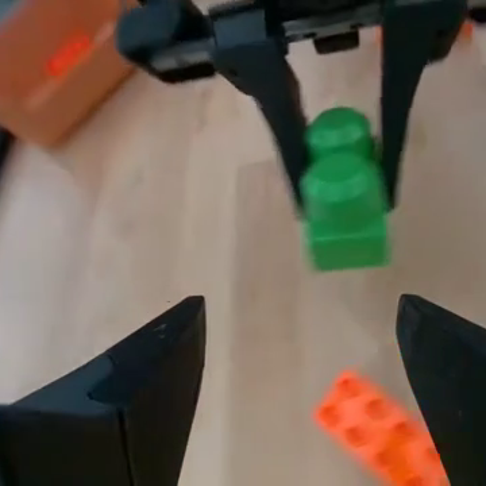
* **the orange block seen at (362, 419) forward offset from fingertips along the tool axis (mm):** 69
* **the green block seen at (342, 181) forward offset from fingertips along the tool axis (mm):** 52
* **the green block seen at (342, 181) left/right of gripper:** right
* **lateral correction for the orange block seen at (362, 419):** right
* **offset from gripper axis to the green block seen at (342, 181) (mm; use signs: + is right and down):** (18, -25)
